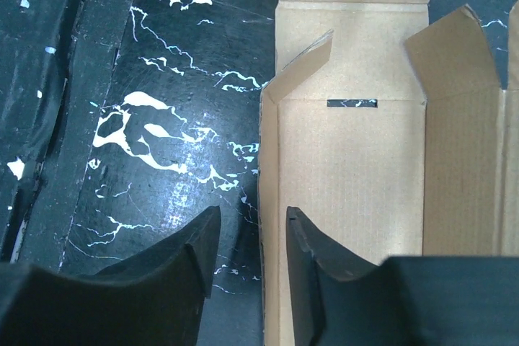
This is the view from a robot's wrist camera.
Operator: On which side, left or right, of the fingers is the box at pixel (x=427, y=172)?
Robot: right
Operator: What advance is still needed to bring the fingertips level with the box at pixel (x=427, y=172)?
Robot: 3.5 cm
